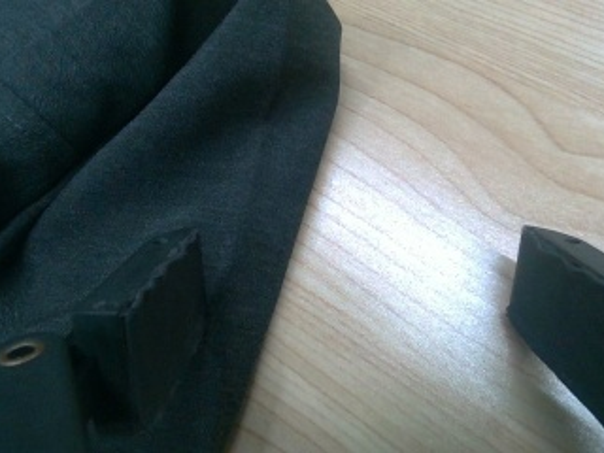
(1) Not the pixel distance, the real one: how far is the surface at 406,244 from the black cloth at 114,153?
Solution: My estimate is 83mm.
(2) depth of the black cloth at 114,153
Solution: Close to 112mm.
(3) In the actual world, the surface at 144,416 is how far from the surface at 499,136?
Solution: About 113mm, straight-line.
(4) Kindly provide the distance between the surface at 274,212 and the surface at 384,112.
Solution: About 48mm apart.
